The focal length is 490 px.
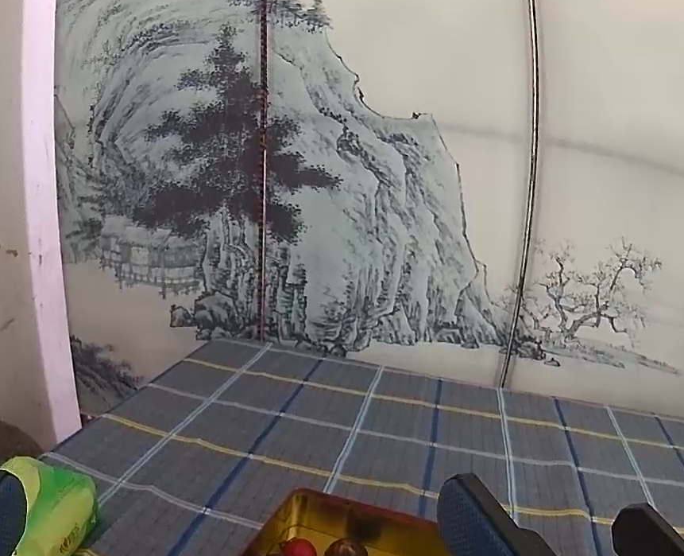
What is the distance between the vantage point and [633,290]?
0.811 metres

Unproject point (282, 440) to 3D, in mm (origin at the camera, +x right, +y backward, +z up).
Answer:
(-69, -568, -196)

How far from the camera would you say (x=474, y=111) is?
0.817 meters

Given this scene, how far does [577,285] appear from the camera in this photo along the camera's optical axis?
0.843 meters

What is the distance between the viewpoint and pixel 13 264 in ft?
3.083

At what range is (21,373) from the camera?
978 millimetres

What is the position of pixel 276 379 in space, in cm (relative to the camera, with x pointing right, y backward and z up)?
(-9.9, -74.0, -15.6)

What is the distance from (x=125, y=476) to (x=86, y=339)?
69.5 cm

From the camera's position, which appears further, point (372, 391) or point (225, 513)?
point (372, 391)

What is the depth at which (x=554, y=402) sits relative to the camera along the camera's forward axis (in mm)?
746

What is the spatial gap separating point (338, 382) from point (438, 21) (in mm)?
650

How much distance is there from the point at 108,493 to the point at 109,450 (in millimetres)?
81

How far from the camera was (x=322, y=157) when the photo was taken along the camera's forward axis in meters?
0.868

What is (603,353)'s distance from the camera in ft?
2.772

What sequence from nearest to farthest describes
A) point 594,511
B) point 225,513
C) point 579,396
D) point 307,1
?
point 225,513, point 594,511, point 307,1, point 579,396

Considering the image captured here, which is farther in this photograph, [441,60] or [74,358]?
[74,358]

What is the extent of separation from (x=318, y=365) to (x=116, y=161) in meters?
0.588

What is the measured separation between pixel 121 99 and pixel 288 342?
1.997 feet

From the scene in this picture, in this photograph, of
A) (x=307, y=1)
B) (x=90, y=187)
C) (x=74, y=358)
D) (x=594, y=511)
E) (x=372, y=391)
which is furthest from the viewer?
(x=74, y=358)

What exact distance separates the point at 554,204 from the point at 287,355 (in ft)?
1.826

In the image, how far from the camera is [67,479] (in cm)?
35.2

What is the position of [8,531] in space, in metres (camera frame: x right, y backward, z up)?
(-0.069, -0.076, -0.054)

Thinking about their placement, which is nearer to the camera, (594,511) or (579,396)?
(594,511)
